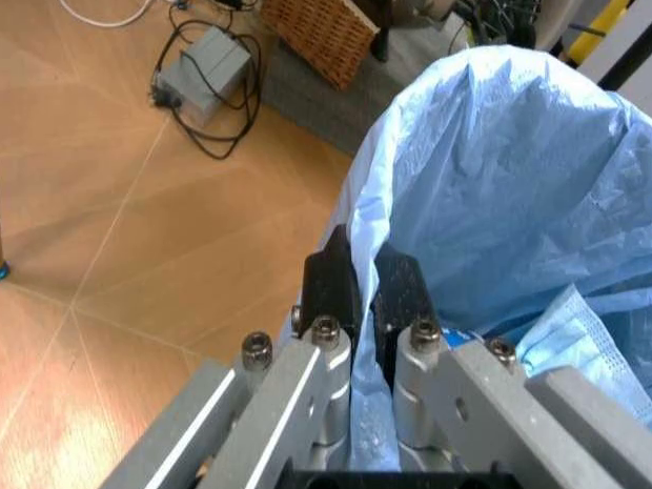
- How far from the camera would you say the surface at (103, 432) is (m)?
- approx. 0.55 m
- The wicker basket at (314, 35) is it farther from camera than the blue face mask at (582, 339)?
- yes
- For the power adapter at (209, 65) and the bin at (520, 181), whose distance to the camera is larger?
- the power adapter
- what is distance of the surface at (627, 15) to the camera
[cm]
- approx. 158 cm
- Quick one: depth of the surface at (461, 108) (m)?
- approx. 0.14 m
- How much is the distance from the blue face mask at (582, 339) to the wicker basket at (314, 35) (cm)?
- approx. 89 cm
